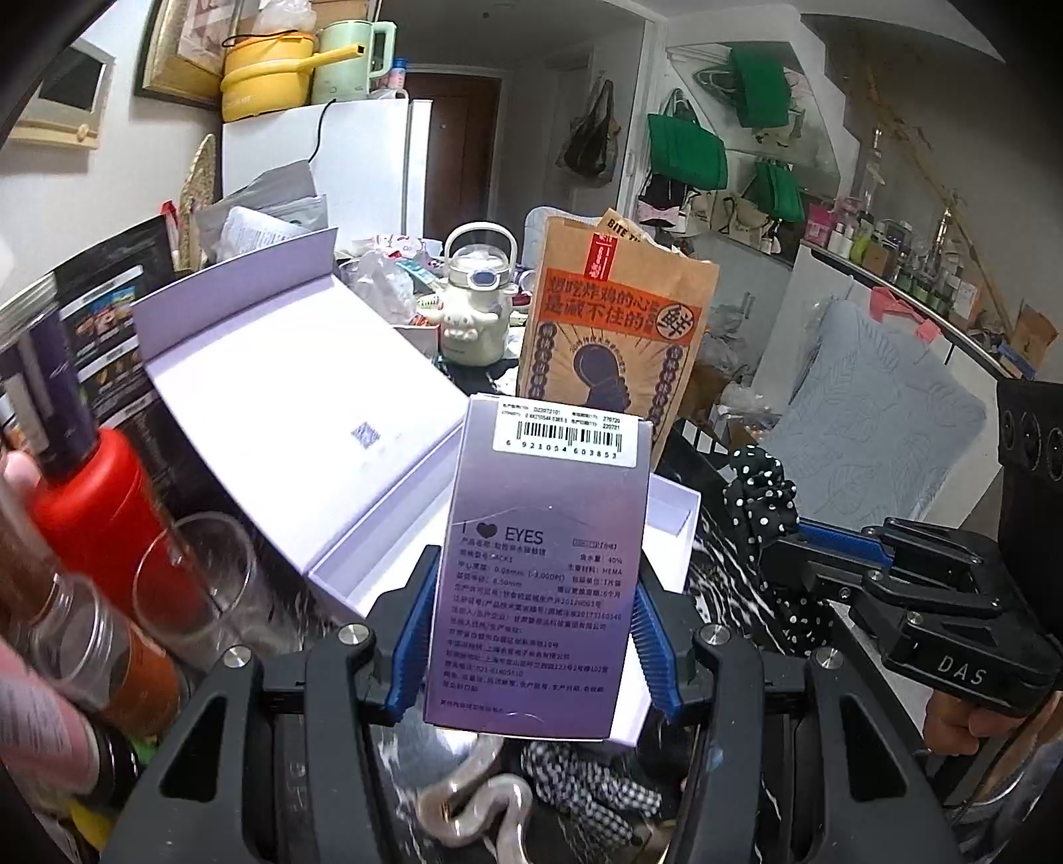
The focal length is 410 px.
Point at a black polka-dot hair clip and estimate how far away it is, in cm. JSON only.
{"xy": [758, 499], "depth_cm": 15.1}
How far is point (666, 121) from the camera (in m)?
1.322
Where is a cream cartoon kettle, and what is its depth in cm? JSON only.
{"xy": [474, 310], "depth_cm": 49.1}
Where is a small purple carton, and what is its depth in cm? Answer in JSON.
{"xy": [548, 508], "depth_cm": 9.9}
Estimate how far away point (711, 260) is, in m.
2.036
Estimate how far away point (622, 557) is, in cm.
9.8
